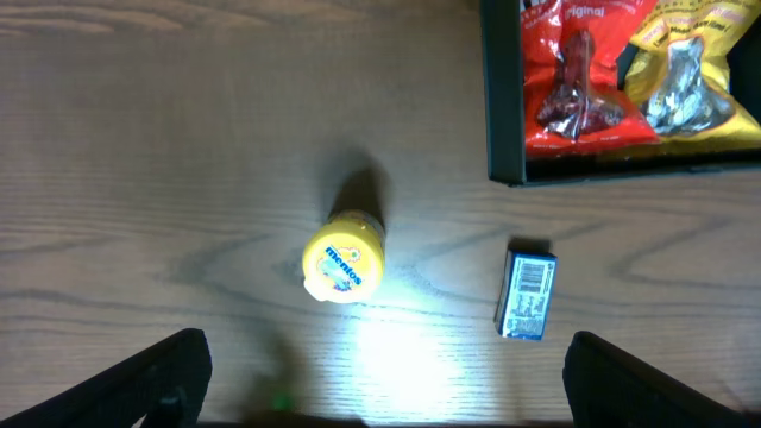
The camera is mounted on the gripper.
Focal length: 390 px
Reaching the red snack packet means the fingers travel 148 millimeters right, 11 millimeters up and 212 millimeters forward.
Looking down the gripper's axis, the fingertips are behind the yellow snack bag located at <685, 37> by 231 millimeters.
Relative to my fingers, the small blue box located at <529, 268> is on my right.
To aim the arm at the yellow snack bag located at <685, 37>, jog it 216 millimeters right and 65 millimeters up.
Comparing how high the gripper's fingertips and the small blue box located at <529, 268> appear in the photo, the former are lower.
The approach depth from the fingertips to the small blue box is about 205 millimeters.
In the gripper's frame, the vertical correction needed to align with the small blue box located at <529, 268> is 114 millimeters down.
